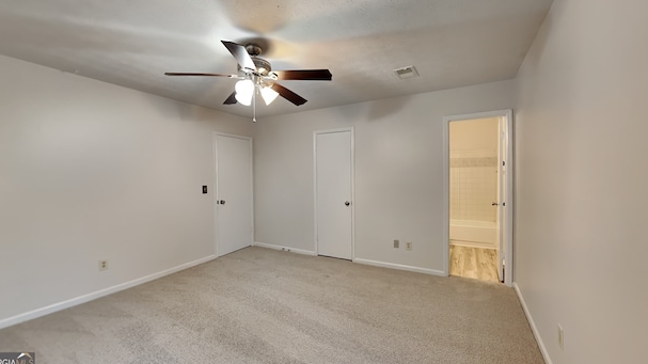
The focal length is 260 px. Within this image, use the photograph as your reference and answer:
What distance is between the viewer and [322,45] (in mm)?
2145

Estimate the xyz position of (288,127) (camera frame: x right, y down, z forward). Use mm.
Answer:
(-626, -952, 4533)

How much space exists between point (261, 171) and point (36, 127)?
9.52 feet

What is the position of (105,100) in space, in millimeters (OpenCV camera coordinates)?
(-2460, -910, 2862)

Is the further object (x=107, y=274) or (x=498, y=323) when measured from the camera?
(x=107, y=274)

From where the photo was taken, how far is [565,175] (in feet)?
4.96

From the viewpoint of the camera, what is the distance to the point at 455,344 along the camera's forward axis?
208 cm

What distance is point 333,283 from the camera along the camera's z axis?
3229mm

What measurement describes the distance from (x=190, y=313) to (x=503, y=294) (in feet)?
10.7

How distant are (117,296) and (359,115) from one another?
375cm

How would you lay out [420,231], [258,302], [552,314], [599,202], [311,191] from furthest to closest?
1. [311,191]
2. [420,231]
3. [258,302]
4. [552,314]
5. [599,202]

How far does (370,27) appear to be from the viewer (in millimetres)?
1892

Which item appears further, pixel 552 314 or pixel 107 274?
pixel 107 274

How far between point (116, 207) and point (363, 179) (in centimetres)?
316

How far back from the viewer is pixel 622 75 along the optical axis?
98 cm

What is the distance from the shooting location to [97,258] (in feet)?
9.28

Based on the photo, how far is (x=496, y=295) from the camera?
9.42 ft

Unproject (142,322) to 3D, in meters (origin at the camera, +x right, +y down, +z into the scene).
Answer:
(-1.66, 1.28, 2.35)

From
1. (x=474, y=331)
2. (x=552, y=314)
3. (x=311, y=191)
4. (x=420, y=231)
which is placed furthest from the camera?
(x=311, y=191)

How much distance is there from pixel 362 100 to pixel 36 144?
12.0ft

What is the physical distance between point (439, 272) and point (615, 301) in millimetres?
2520

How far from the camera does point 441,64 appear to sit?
2546 millimetres
